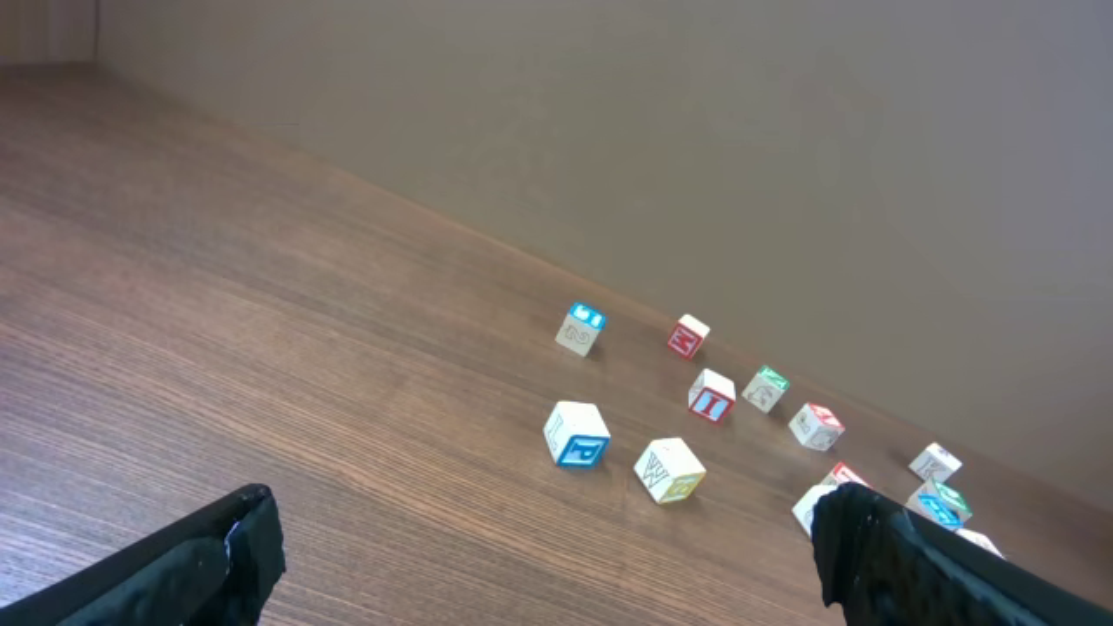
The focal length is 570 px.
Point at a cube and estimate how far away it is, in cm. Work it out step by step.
Position in the image: (670, 470)
Edge pixels: (649, 446), (688, 495)
Apparent span = √((688 − 649)² + (495 − 446)²) = 63 px
Actual span ≈ 4.3 cm
Distance from the camera = focal length × actual span / apparent span = 570 × 4.3 / 63 = 38.9 cm
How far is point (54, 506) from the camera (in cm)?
22.7
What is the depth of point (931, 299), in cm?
59.9
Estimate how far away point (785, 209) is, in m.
0.57
